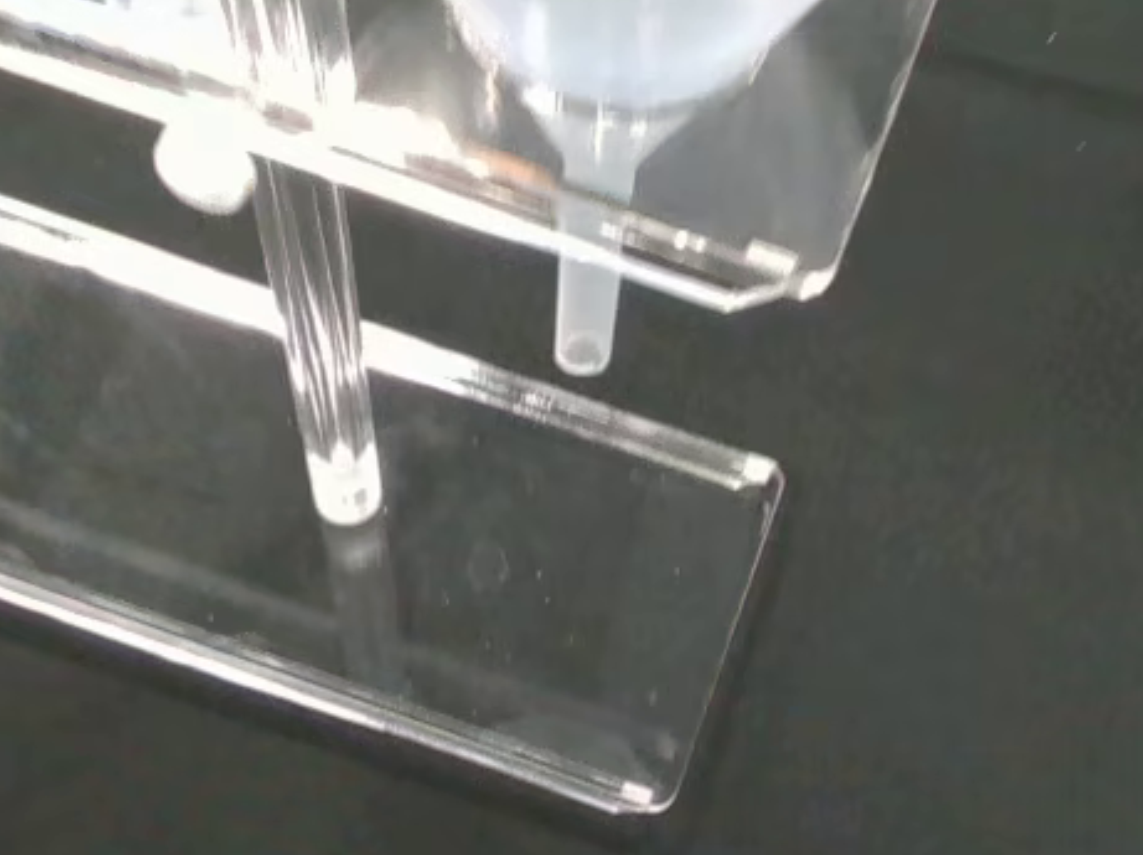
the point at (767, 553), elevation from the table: 0 cm
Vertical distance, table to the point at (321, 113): 19 cm
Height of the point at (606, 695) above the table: 0 cm
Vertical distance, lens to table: 34 cm
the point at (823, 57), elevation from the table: 19 cm
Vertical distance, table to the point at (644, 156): 19 cm
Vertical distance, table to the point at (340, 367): 7 cm
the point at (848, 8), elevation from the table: 19 cm
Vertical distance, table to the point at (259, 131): 18 cm
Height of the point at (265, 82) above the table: 19 cm
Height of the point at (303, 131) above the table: 19 cm
